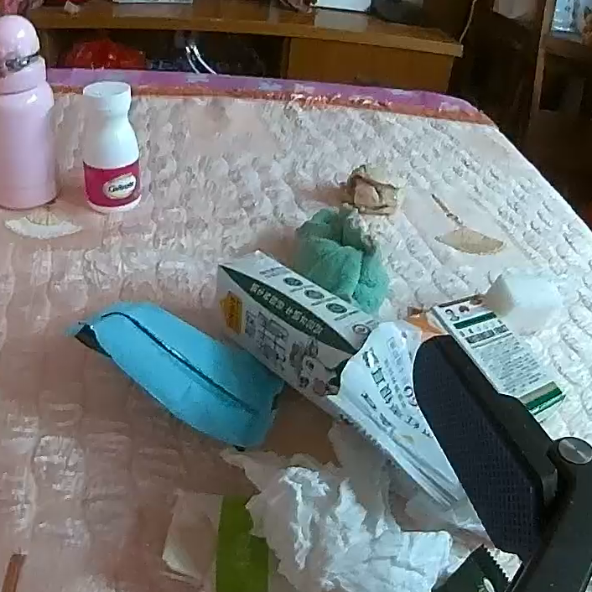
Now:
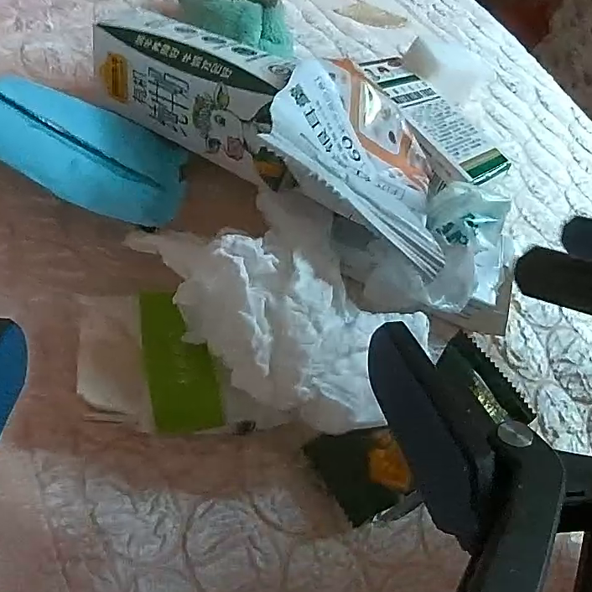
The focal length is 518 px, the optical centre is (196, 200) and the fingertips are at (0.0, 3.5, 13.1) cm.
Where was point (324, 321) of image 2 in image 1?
[352, 536]
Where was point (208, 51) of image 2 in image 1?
[307, 307]
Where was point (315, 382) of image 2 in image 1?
[337, 578]
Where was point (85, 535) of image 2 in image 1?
out of view
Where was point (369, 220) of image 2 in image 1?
[404, 467]
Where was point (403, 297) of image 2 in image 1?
[434, 517]
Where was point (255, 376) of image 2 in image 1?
[293, 568]
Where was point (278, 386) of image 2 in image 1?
[308, 579]
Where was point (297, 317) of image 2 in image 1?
[332, 532]
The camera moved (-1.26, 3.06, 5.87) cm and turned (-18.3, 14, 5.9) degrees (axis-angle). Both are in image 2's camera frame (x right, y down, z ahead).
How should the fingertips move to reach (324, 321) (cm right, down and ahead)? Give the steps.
In image 1: (352, 536)
Lens distortion: too large to triangulate
Estimated depth ≈ 14.7 cm
Right of the camera ≈ 3.8 cm
Down from the camera ≈ 3.6 cm
From the fingertips = (right, down, depth) - fingertips = (3.8, 3.6, 14.7) - (0.0, 3.5, 13.1) = (3.8, 0.1, 1.6) cm
Between the fingers? no
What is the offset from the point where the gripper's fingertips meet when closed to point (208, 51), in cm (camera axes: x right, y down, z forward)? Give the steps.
In image 1: (307, 307)
Lens distortion: too large to triangulate
Estimated depth ≈ 21.7 cm
Right of the camera ≈ 0.5 cm
Down from the camera ≈ -6.4 cm
From the fingertips = (right, down, depth) - fingertips = (0.5, -6.4, 21.7) - (0.0, 3.5, 13.1) = (0.5, -9.9, 8.6) cm
Between the fingers? no
